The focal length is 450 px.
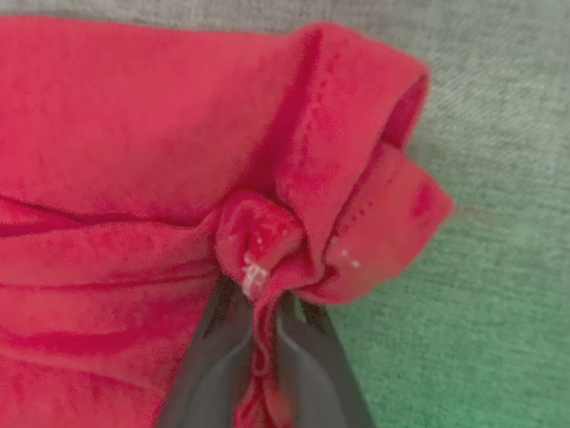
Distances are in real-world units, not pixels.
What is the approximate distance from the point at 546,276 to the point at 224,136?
0.063 metres

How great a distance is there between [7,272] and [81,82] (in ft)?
0.139

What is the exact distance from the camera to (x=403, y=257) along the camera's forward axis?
0.078 meters

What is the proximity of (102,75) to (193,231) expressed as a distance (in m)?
0.034

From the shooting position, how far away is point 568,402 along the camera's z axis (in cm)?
9.0

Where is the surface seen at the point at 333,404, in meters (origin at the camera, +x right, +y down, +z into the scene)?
(0.006, 0.025, 0.063)

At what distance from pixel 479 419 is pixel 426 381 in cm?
1.2

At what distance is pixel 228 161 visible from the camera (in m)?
0.081

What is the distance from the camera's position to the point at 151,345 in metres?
0.092

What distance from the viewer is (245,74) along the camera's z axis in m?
0.077

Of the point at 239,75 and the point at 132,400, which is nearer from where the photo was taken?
the point at 239,75

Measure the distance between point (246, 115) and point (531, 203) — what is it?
0.053m

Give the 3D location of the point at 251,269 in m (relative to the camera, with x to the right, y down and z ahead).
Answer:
(-0.006, 0.010, 0.081)

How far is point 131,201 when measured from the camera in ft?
0.285

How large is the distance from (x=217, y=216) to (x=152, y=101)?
2.5 centimetres

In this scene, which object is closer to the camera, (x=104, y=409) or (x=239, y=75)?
(x=239, y=75)

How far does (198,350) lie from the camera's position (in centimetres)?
7.1

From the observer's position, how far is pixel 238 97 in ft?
0.255

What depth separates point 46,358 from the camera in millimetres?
93

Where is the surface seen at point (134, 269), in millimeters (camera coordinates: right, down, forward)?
(-30, 11, 88)
